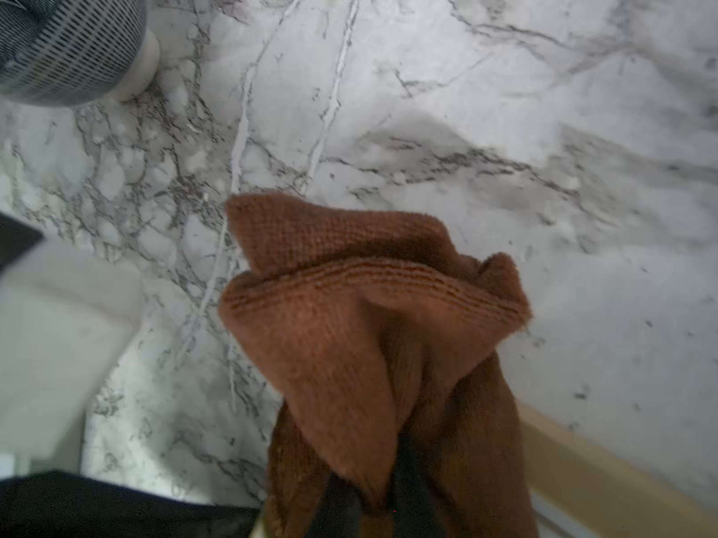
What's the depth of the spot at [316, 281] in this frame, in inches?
2.7 inches
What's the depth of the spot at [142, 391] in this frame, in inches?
6.4 inches
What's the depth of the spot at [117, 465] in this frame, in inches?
6.4 inches
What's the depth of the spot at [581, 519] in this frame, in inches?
3.6 inches
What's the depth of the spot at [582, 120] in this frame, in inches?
4.2 inches
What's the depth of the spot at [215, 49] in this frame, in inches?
7.0 inches
